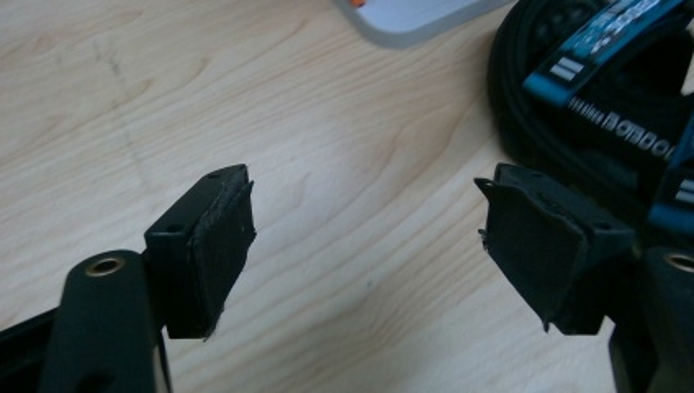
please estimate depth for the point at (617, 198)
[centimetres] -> It's 14.3 centimetres away.
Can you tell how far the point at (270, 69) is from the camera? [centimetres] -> It's roughly 20.2 centimetres from the lens.
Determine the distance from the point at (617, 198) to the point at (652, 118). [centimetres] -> I'd say 3.4 centimetres.
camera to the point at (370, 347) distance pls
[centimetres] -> 14.3 centimetres or so.
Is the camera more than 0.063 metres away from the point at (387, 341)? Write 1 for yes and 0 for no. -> 1
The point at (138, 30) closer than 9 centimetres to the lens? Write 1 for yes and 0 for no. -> 0
